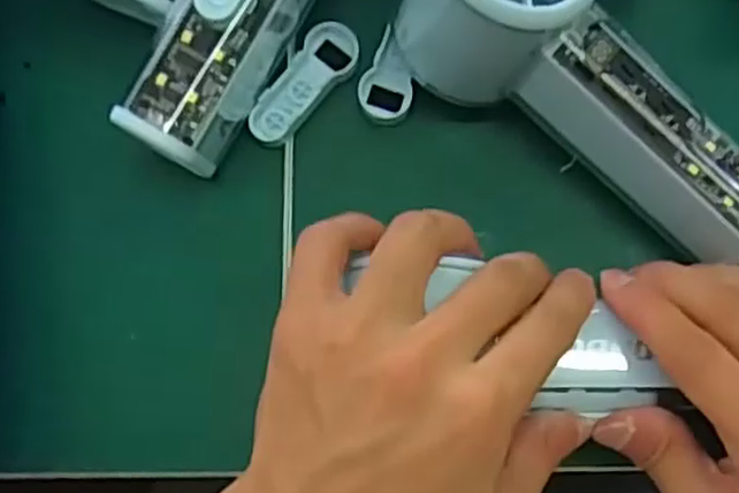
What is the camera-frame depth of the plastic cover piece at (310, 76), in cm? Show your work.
Edges: (349, 28), (262, 144)
Real span across the line of sight ≈ 5.3 cm
Apparent span = √((349 - 262)² + (144 - 28)²) = 145 px
Focal length ≈ 810 px
Distance = focal length · real span / apparent span = 810 · 5.3 / 145 = 29.6 cm
